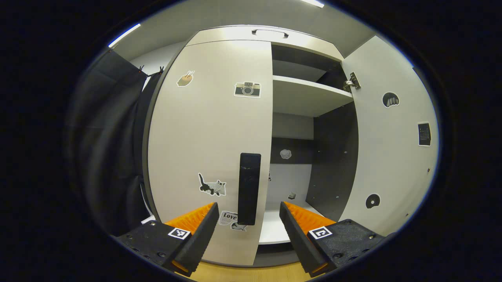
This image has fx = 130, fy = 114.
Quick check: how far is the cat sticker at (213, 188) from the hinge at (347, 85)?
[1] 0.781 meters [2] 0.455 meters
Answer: [2] 0.455 meters
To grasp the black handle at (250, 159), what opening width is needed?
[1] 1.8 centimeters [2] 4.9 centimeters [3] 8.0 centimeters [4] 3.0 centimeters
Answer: [4] 3.0 centimeters
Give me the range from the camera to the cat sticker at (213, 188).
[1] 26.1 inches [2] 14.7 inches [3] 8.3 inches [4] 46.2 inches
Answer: [3] 8.3 inches
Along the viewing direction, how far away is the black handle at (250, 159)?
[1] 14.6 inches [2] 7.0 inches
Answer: [2] 7.0 inches
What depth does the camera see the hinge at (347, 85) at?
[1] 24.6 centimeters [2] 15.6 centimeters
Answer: [1] 24.6 centimeters
